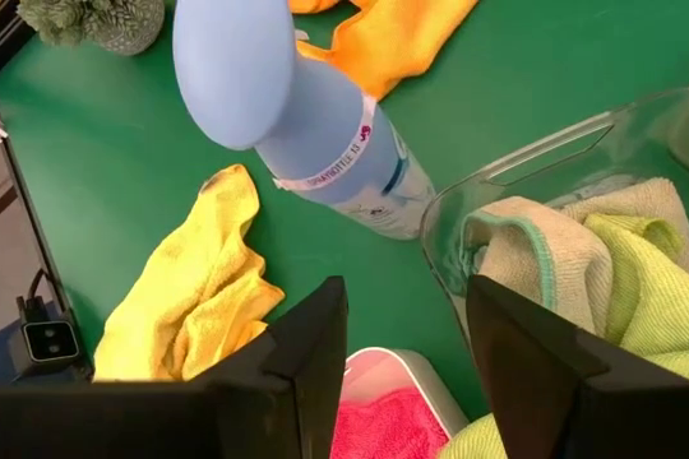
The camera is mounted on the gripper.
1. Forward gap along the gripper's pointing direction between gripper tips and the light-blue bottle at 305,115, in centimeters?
5.8
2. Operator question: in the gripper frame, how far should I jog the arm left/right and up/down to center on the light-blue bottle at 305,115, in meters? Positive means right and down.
(-0.033, -0.041)
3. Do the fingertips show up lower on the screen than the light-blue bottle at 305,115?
yes
